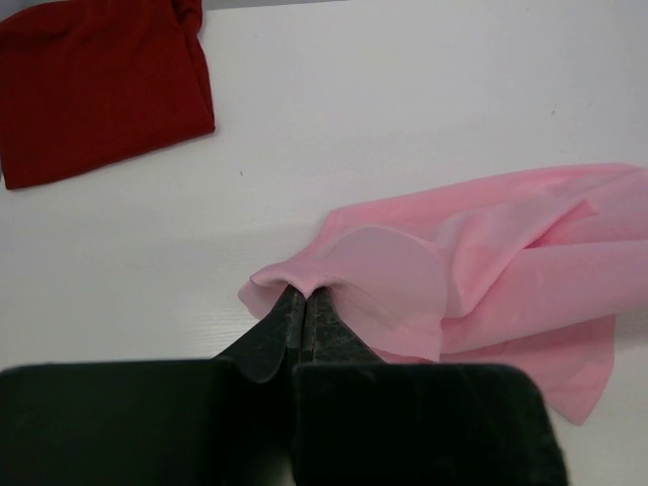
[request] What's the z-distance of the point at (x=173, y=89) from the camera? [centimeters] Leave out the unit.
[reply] 45.2
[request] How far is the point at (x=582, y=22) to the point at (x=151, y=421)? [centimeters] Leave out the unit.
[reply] 63.3
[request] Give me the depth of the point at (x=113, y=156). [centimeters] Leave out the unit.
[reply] 44.1
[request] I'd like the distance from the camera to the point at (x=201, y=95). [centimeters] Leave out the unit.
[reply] 46.0
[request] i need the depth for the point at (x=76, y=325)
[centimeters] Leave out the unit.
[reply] 39.6
